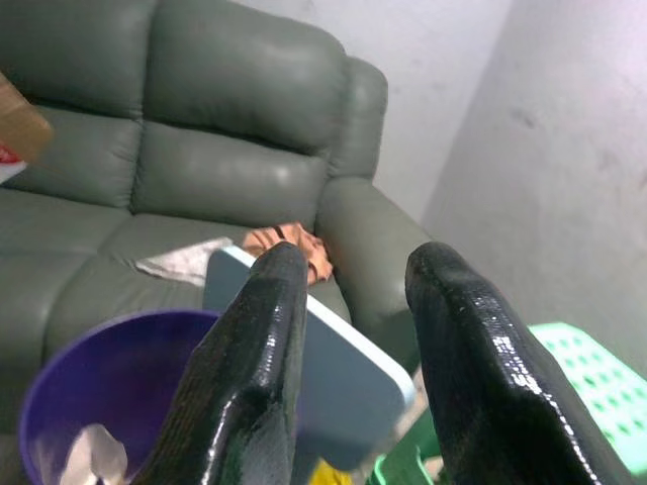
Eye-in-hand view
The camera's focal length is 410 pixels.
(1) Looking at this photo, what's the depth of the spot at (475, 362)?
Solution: 62mm
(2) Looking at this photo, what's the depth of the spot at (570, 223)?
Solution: 996mm
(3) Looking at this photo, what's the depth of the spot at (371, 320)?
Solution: 830mm
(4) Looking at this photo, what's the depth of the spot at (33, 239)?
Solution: 894mm
